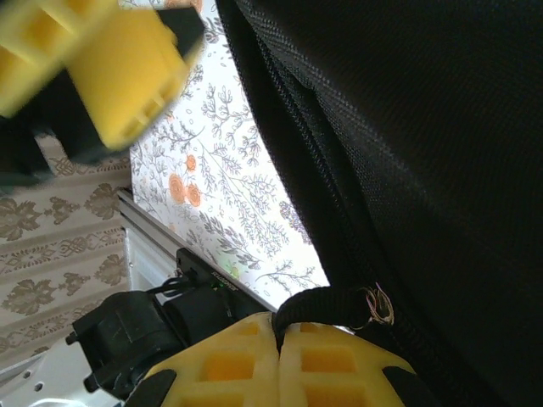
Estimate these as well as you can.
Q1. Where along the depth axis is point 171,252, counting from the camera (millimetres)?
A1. 478 millimetres

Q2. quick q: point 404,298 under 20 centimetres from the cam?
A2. yes

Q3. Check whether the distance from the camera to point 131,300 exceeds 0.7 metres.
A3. no

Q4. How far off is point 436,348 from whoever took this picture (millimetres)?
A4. 87 millimetres

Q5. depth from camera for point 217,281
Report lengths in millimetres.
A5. 385 millimetres

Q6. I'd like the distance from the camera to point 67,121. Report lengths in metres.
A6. 0.126 metres

